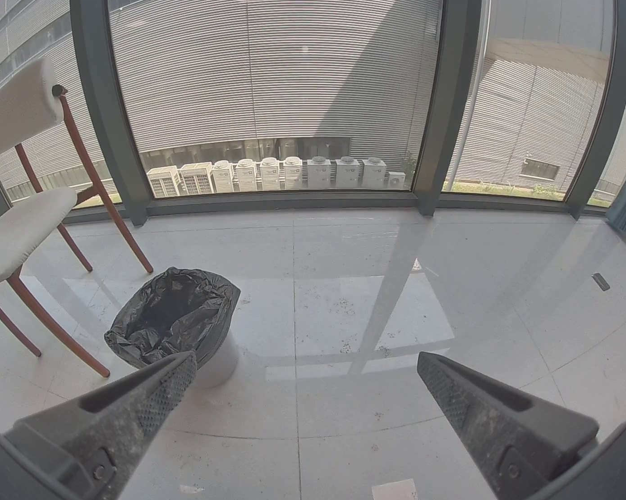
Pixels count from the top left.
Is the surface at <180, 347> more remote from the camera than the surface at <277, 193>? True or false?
False.
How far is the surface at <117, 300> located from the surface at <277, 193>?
About 83.0 centimeters.
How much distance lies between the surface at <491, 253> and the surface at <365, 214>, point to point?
About 61.5 centimeters.
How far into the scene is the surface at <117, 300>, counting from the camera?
About 70.0 centimeters.
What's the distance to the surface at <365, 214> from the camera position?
About 110.5 centimeters.
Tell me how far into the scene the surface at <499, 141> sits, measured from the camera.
About 100.2 centimeters.
